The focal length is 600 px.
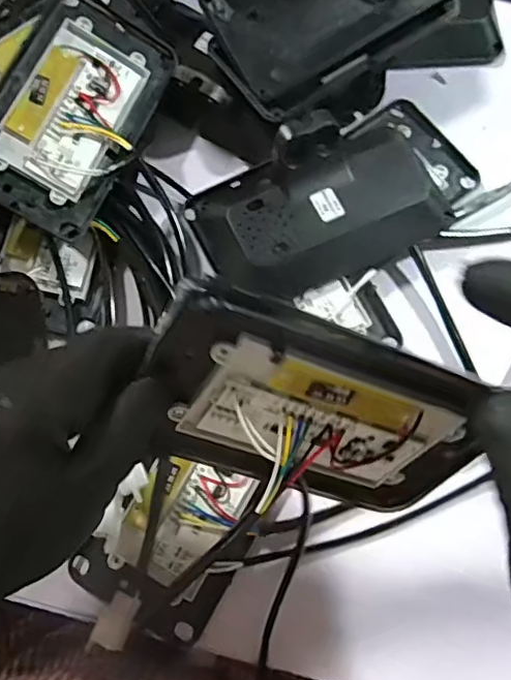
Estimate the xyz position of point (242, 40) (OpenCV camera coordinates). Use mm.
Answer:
(-11, -203, 430)

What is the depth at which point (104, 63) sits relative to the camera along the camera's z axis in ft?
1.323

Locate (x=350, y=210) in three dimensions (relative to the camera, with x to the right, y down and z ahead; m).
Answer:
(0.059, -0.082, 0.400)

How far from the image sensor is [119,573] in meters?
0.346

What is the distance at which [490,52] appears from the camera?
488 mm

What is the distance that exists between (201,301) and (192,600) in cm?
21.2

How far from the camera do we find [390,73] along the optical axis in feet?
1.546

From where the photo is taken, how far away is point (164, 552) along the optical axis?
34.5 cm

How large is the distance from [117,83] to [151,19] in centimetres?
6.9

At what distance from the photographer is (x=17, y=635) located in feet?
1.486

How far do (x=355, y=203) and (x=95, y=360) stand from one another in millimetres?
241

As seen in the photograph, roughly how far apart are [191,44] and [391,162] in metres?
0.170

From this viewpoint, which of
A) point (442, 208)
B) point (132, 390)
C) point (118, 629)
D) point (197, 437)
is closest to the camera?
point (132, 390)

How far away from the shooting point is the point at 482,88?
483 mm

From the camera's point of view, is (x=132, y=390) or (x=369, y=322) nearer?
(x=132, y=390)

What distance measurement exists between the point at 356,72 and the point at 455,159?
0.094 meters

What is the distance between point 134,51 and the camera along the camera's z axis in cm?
41.4

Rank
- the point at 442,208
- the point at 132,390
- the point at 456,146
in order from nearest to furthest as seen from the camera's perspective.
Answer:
1. the point at 132,390
2. the point at 442,208
3. the point at 456,146

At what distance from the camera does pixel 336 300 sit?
0.400 m

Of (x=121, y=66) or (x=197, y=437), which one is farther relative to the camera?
(x=121, y=66)

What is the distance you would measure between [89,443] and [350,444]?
0.374 ft

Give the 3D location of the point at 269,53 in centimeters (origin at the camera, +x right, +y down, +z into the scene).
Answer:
(0.8, -19.6, 43.2)

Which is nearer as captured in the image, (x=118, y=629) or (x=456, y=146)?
(x=118, y=629)
